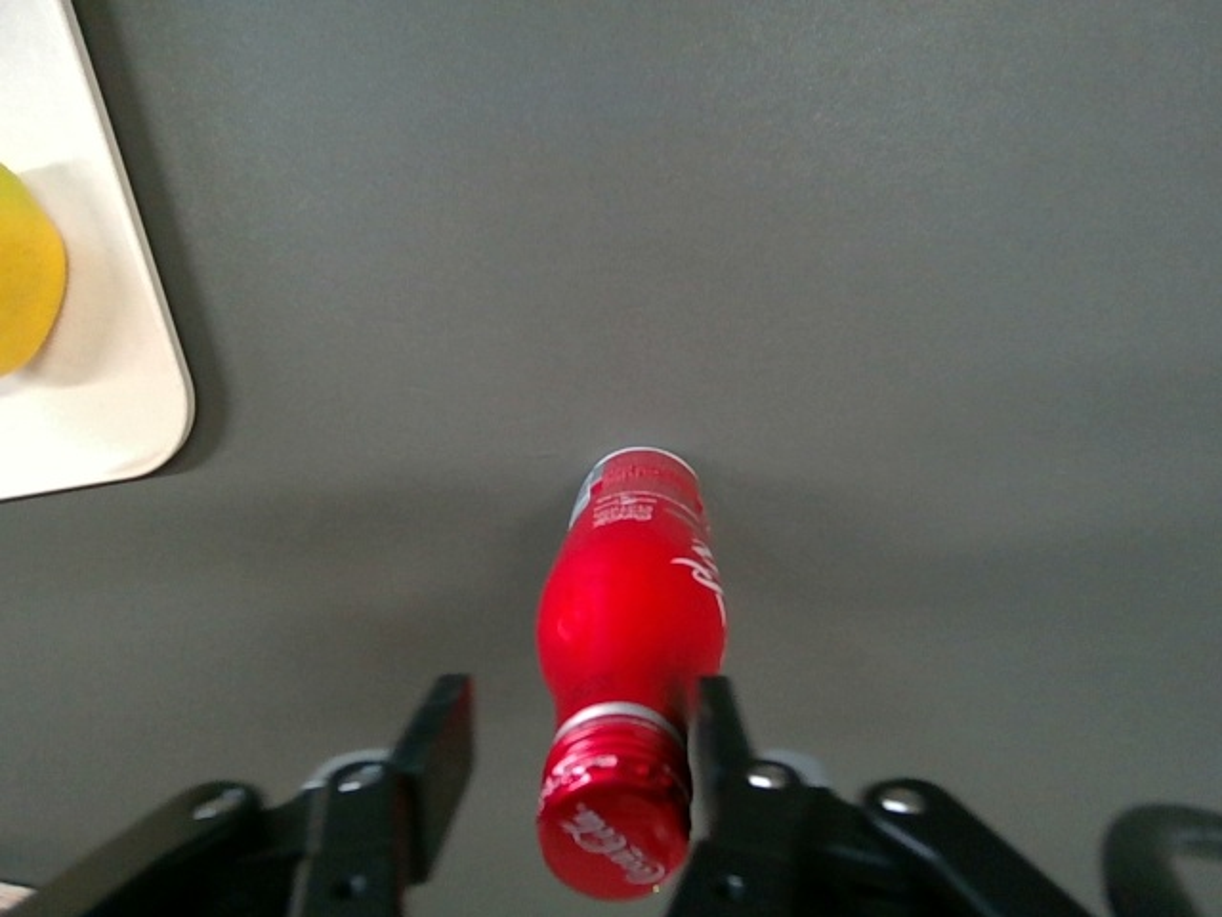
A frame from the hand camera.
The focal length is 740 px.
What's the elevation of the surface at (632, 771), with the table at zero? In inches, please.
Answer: 7.0
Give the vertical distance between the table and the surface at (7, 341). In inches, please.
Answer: 1.1
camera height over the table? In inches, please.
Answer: 11.3
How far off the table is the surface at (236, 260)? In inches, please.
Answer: 0.0
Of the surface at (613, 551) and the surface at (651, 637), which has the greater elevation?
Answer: surface at (651, 637)
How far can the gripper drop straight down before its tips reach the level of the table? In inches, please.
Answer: 5.8
